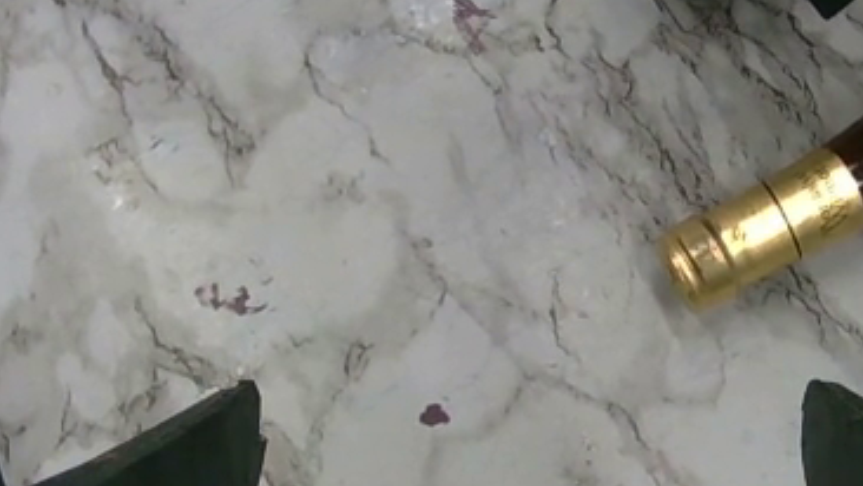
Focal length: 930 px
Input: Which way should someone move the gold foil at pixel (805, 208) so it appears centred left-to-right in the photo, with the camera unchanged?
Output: left
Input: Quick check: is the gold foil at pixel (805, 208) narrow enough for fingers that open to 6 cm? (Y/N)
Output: Y
